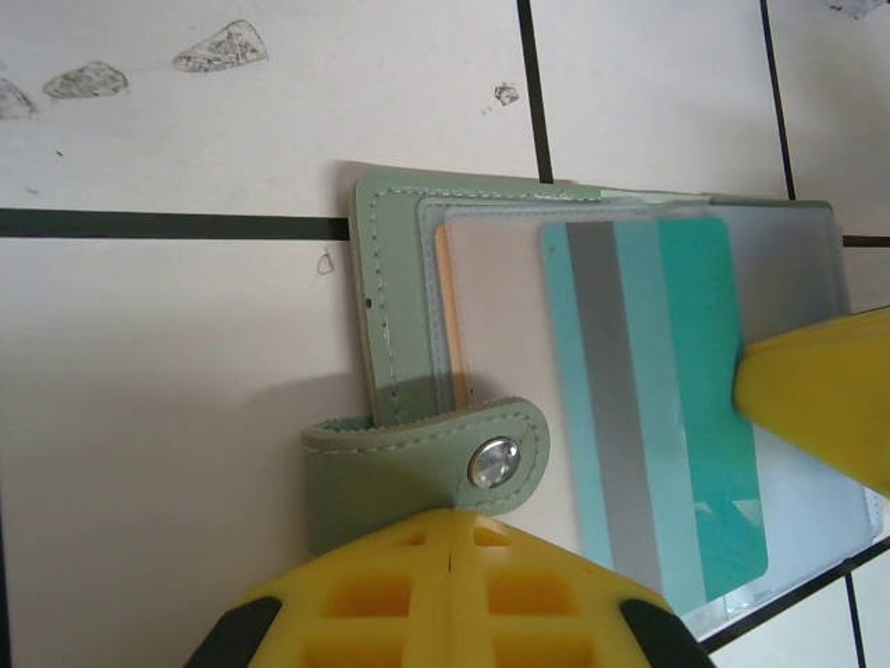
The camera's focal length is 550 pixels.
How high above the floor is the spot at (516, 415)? Its height is 1.5 cm.
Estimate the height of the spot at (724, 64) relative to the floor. It's 0.0 cm up.
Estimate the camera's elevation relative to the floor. The camera is at 8.9 cm.
